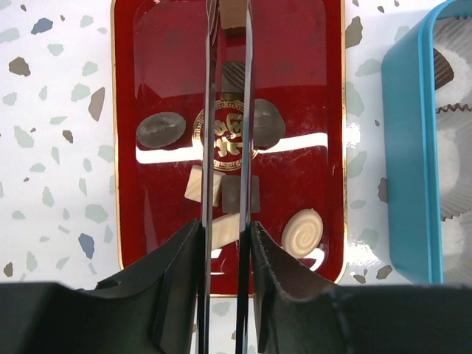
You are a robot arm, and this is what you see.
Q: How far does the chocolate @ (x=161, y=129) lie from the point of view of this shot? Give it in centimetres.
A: 20.7 centimeters
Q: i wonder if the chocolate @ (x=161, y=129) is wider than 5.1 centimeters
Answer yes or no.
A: No
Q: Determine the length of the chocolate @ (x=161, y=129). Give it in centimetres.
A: 3.7 centimeters
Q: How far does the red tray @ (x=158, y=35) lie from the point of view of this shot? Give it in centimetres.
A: 22.6 centimeters
